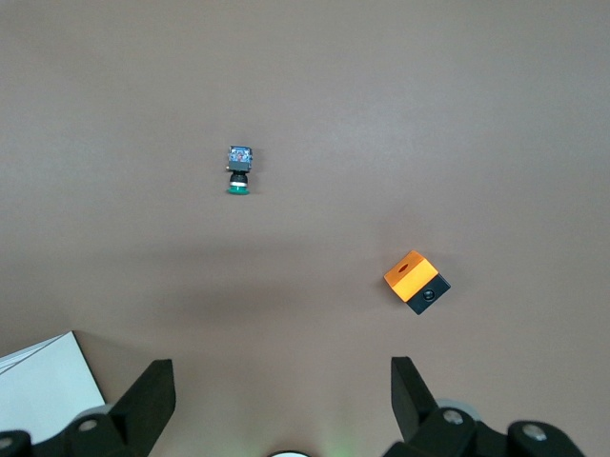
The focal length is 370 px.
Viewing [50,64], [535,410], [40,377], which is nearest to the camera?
[40,377]

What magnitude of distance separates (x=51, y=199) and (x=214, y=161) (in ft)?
1.02

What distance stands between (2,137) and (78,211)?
7.22 inches

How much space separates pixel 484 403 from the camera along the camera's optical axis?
70.0 centimetres

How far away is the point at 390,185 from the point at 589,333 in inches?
18.24

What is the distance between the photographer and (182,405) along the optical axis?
718 millimetres

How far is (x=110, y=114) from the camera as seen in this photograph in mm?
642

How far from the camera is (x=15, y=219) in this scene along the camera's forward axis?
2.207ft

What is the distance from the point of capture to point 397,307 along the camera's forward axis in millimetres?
677

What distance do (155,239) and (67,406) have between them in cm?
31.2

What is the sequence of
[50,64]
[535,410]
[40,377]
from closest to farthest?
[40,377] < [50,64] < [535,410]

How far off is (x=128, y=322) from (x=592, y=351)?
34.30 inches

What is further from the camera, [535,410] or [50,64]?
[535,410]

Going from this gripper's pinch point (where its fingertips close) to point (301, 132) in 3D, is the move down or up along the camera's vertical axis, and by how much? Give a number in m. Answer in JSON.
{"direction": "up", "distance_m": 0.228}

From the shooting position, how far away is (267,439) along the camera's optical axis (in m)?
0.72

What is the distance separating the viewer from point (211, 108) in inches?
25.02

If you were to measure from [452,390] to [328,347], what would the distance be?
25.2 cm

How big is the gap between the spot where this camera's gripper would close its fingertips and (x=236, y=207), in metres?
0.52

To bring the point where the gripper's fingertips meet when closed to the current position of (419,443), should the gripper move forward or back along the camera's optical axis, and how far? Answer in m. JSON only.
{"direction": "back", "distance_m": 0.069}

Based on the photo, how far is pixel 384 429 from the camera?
71.4 cm

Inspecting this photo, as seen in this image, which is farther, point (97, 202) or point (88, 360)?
point (88, 360)

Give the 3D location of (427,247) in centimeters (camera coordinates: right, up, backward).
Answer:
(21.5, -3.1, -66.0)

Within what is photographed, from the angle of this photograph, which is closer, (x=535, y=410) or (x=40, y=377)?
(x=40, y=377)

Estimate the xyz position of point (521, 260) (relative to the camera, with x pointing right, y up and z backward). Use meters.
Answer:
(0.385, -0.055, -0.658)

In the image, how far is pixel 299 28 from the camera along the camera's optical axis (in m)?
0.61

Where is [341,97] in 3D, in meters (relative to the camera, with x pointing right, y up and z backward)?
(0.058, 0.226, -0.627)

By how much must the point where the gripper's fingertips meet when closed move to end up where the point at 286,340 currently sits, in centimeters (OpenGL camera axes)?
(-2.9, -14.8, -52.9)
